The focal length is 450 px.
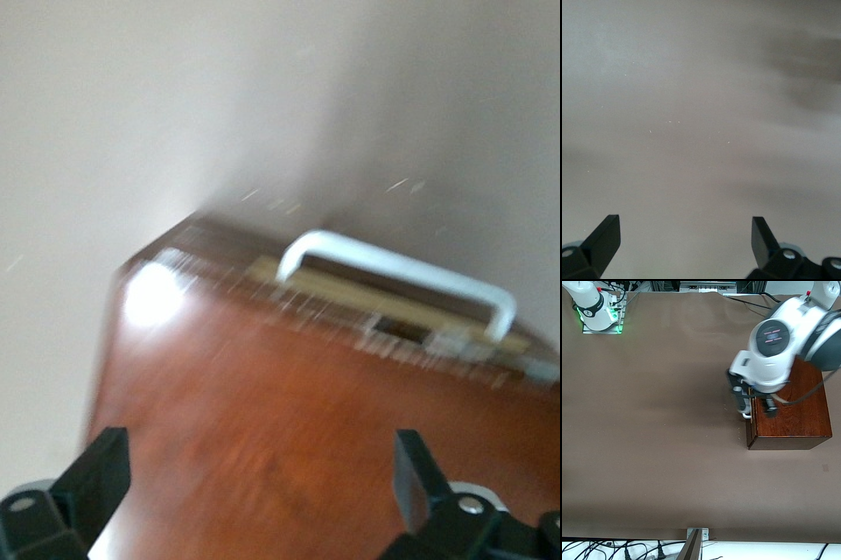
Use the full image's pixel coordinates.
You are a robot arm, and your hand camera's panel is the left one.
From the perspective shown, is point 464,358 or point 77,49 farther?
point 77,49

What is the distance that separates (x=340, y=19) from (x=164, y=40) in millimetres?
160

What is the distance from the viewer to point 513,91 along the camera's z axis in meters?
0.424

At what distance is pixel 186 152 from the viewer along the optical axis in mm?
434

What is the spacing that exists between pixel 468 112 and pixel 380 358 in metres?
0.289

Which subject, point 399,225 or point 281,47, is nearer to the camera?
point 281,47

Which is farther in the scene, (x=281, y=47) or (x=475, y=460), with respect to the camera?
(x=281, y=47)

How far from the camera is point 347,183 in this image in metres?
0.443

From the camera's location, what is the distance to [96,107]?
1.387ft

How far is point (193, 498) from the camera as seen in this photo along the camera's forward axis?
28.7 centimetres

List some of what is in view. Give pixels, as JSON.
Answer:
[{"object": "handle", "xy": [395, 273]}]

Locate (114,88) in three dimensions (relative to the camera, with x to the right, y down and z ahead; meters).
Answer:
(-0.153, -0.177, 0.419)

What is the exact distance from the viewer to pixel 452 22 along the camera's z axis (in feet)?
1.338

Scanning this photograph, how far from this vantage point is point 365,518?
0.293 m

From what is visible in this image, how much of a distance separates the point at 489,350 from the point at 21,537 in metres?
0.276

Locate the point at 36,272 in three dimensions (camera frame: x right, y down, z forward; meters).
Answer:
(-0.251, -0.008, 0.464)

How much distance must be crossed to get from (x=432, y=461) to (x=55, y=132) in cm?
43.9

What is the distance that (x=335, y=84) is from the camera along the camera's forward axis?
0.420 m
